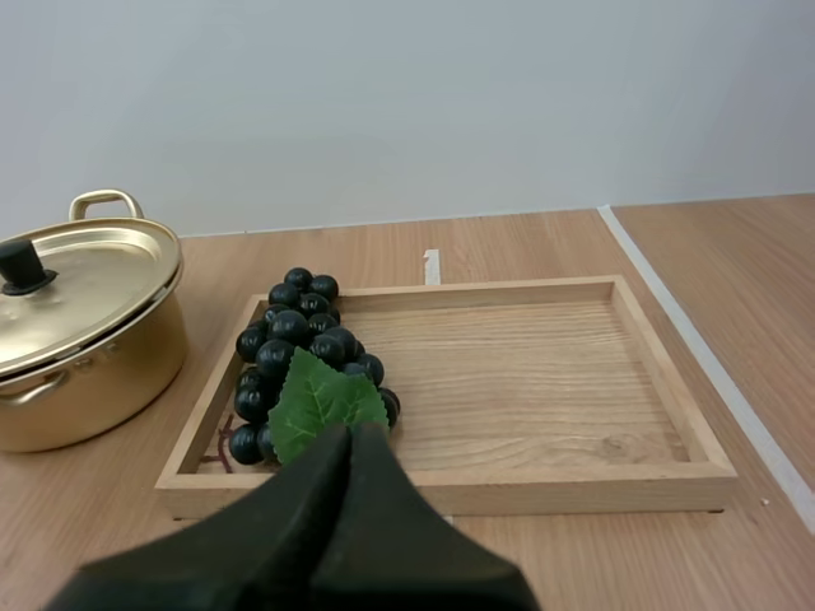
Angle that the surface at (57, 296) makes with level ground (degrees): 8
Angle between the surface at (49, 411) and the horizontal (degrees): 77
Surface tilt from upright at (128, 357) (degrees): 13
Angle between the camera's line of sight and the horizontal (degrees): 36
